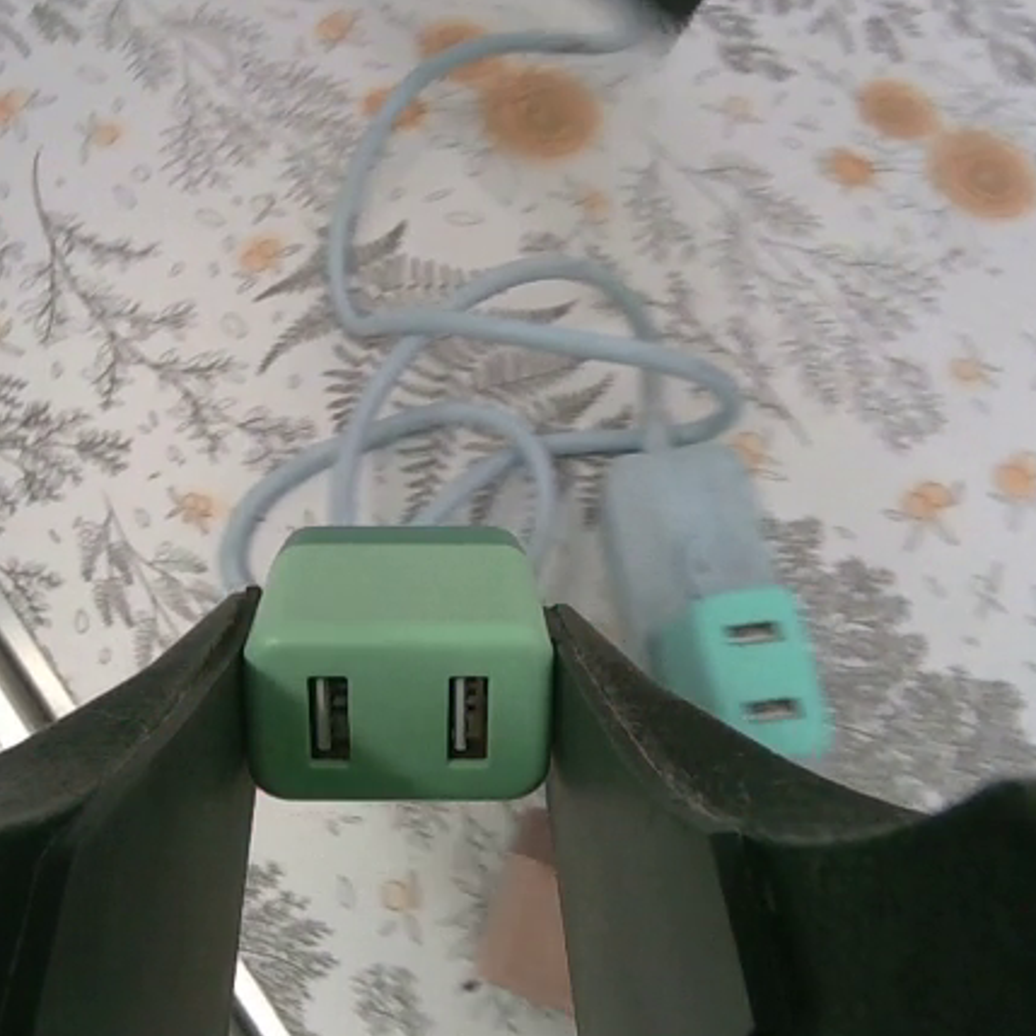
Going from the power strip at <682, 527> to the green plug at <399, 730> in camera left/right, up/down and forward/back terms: 0.081 m to the left, 0.023 m down and 0.155 m back.
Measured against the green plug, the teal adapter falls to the right in the image.
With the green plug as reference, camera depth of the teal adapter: farther.
